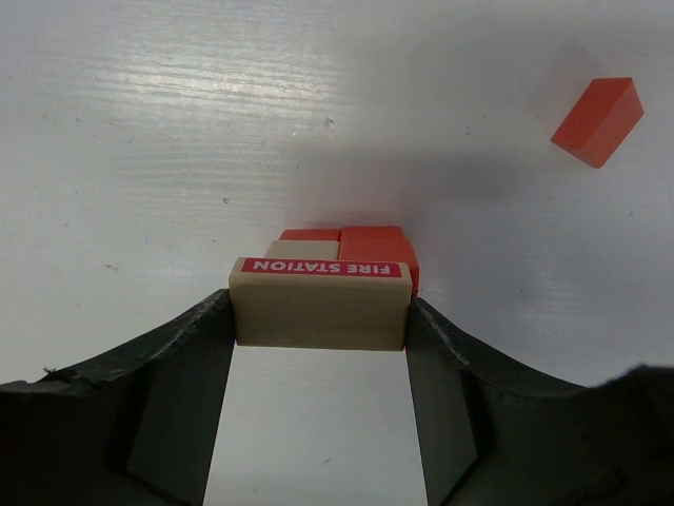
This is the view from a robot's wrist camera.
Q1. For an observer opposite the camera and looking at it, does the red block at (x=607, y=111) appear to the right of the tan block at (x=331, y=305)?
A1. No

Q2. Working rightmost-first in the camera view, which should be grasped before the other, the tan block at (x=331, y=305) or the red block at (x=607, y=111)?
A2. The red block

